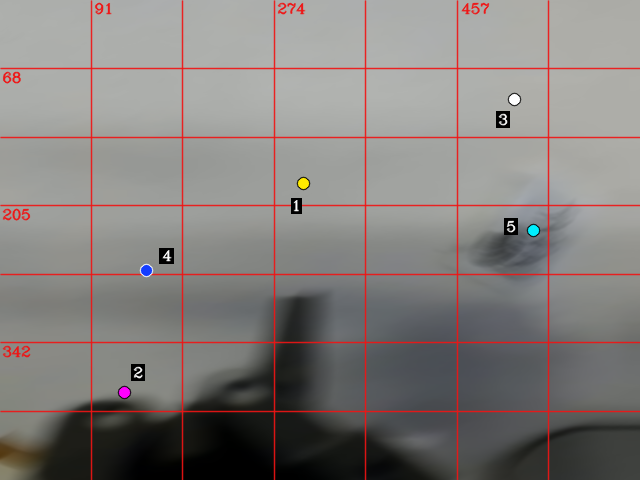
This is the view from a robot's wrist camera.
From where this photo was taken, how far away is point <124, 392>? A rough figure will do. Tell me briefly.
25 centimeters, roughly.
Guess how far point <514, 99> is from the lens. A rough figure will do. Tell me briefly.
Roughly 20 centimeters from the viewpoint.
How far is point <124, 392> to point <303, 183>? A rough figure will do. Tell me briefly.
Around 10 centimeters.
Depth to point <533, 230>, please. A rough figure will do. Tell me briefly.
That's 22 centimeters.
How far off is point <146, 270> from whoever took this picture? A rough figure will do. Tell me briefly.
It's about 22 centimeters away.
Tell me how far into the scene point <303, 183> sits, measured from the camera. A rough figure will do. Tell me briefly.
Close to 21 centimeters.
